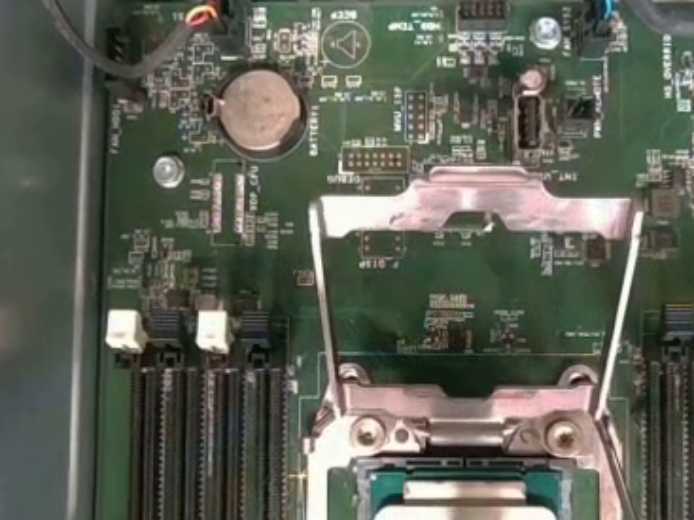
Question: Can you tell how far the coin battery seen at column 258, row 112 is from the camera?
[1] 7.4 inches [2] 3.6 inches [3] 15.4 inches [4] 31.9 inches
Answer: 1

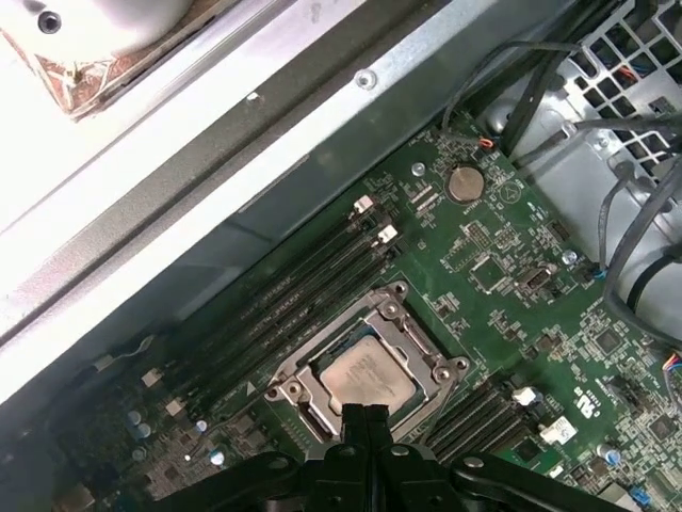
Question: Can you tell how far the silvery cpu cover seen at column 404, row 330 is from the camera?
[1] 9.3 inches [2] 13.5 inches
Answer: 1

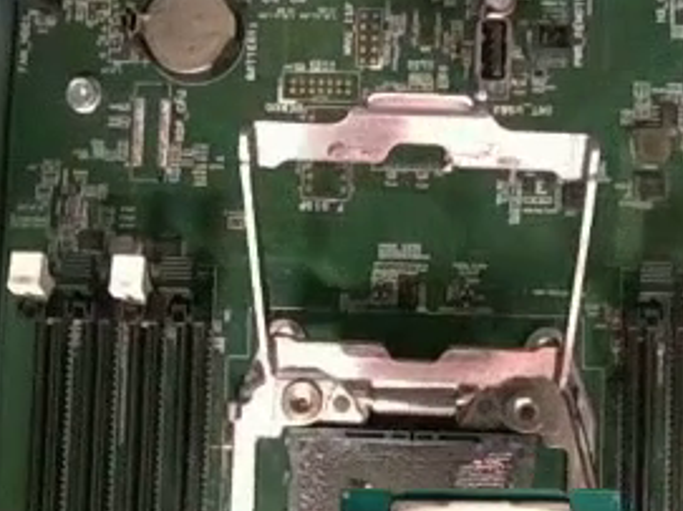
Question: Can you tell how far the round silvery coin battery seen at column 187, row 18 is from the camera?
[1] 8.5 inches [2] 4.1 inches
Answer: 1

